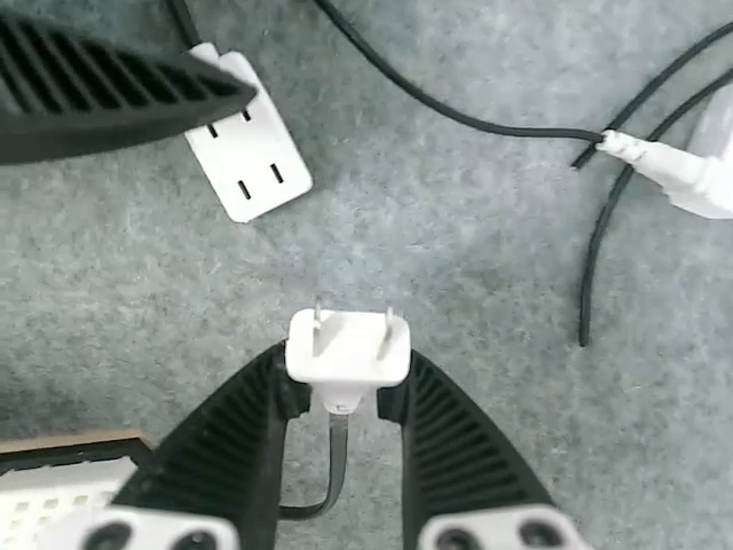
Which one's nearer, the white two-prong plug @ 346,342 or the surface at 552,209?
=> white two-prong plug @ 346,342
Find the real distance, not the image one, between the surface at 75,48 and the white two-prong plug @ 346,342. Give it in inches.
=> 2.8
Need the closer of the surface at 20,281 and the surface at 75,48 to the camera.
=> surface at 75,48
Length of the straight line joining the surface at 552,209 and the surface at 291,261 in inches?
=> 4.1
Is the surface at 291,261 farther from the camera than the surface at 660,431, or is it the other way around?
=> surface at 660,431
What's the camera depth reading for the surface at 478,83 in inches?
=> 7.4
